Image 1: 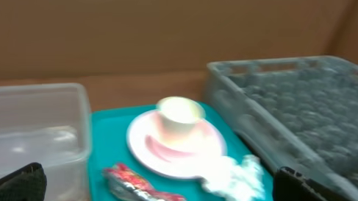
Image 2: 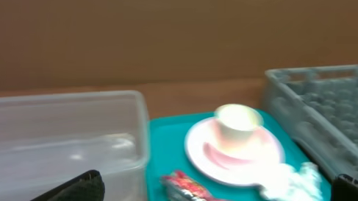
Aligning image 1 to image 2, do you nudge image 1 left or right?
Right.
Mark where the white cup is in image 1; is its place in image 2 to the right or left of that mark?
Right.
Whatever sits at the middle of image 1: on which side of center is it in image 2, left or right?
Right.
